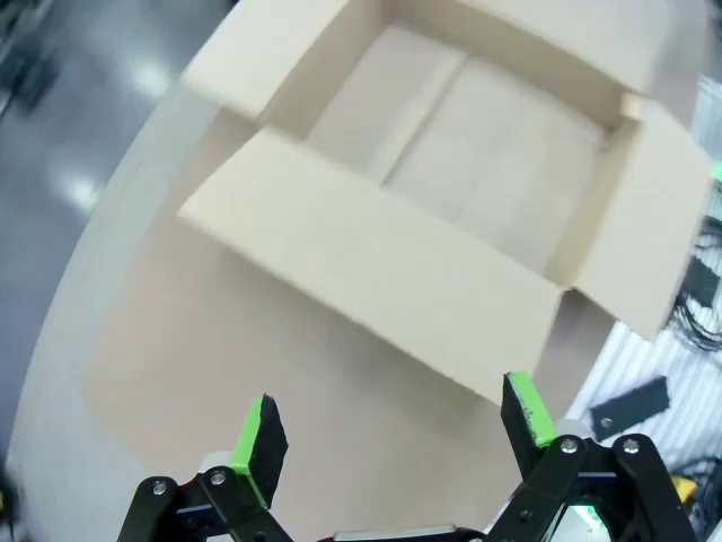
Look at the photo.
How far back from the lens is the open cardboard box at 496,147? Around 466 millimetres.
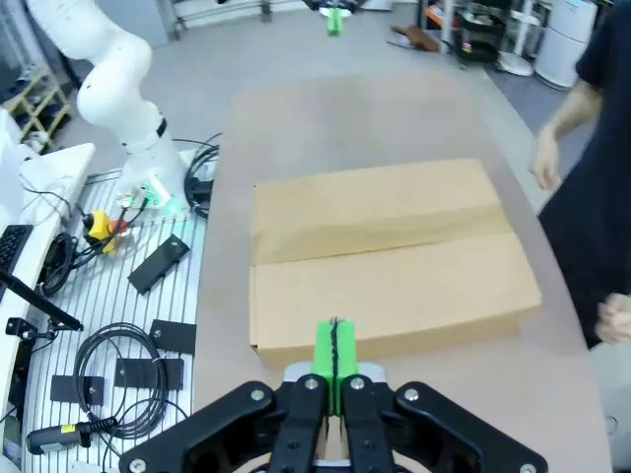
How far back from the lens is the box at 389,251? Around 425 millimetres.
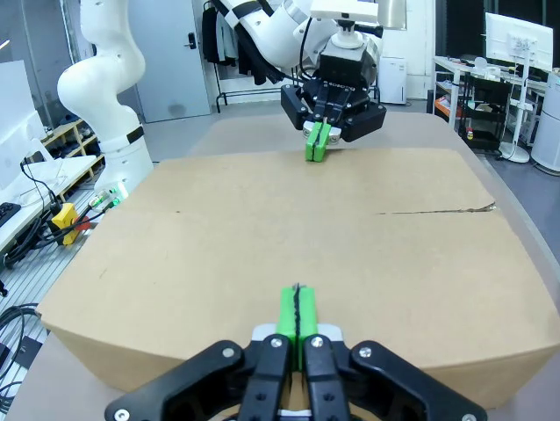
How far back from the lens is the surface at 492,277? Around 164 millimetres.
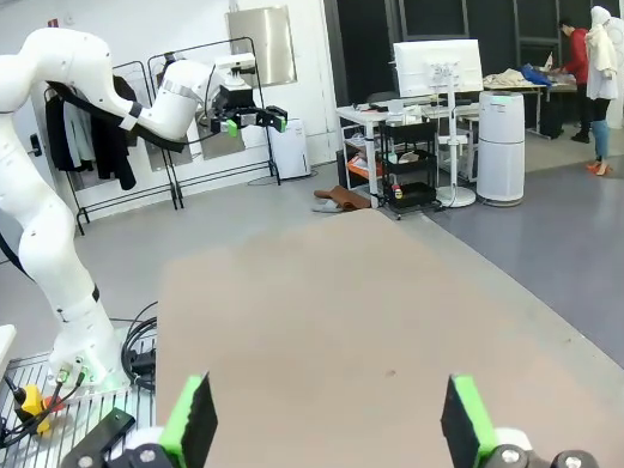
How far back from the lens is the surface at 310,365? Around 643 millimetres.
